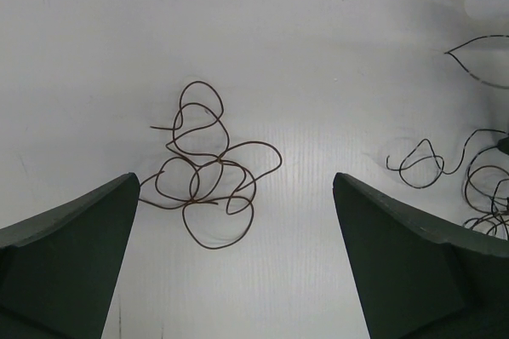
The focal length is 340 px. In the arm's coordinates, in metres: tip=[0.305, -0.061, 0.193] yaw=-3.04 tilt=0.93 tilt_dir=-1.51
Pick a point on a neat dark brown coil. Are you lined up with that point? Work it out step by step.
Neat dark brown coil: pixel (191, 200)
Spot straight below the gripper: (228, 166)
Error right in the picture ≈ -0.037 m
Error up in the picture ≈ -0.033 m
Picture right, in the arm's axes = (cos(yaw), sin(yaw)) = (cos(-3.04), sin(-3.04)) = (-0.995, -0.101)
Picture up, in the arm's axes = (-sin(yaw), cos(yaw)) = (0.101, -0.995)
Move = error right × picture right + error up × picture up = -0.037 × (-0.995, -0.101) + (-0.033) × (0.101, -0.995) = (0.033, 0.037) m
Target = tip + move = (0.305, -0.061) + (0.033, 0.037) = (0.338, -0.024) m
Distance to move = √(0.033² + 0.037²) = 0.050 m
Lined up (within 0.02 m)? 0.050 ≥ 0.02, so no
